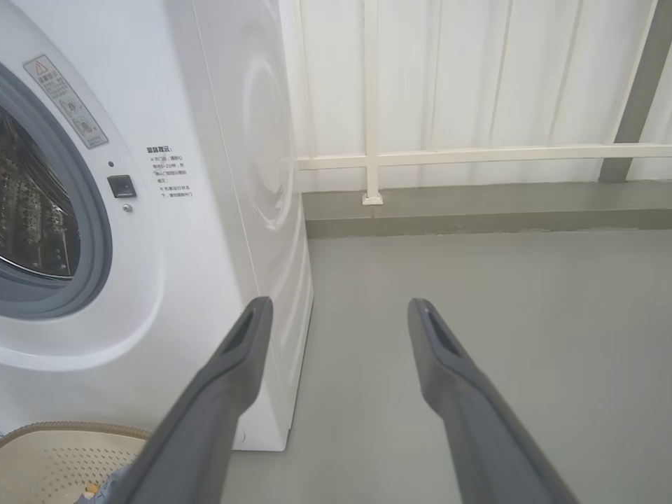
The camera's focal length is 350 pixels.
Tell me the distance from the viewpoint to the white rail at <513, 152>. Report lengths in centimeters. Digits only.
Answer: 102.8
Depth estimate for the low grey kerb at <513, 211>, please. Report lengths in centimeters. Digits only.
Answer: 103.5
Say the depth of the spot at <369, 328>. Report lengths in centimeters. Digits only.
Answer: 75.0
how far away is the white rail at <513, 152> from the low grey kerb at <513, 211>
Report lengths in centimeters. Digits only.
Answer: 17.4
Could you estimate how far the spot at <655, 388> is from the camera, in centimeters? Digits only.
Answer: 57.5
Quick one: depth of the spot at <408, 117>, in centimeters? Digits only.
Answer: 106.2
